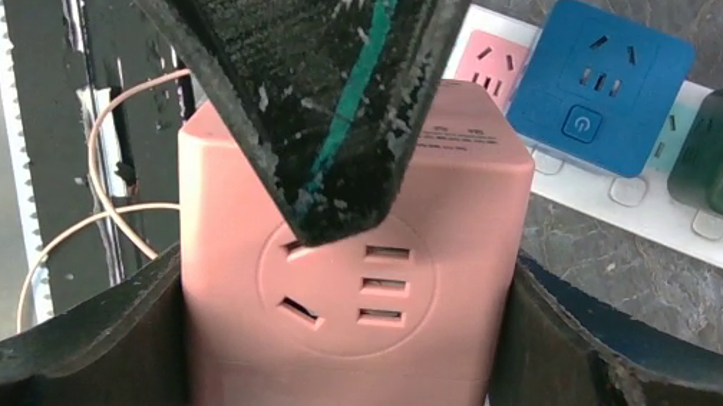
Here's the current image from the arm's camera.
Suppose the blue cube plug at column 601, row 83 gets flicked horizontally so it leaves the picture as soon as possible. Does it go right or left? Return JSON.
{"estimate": "right"}
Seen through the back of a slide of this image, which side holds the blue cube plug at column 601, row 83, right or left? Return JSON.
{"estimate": "left"}
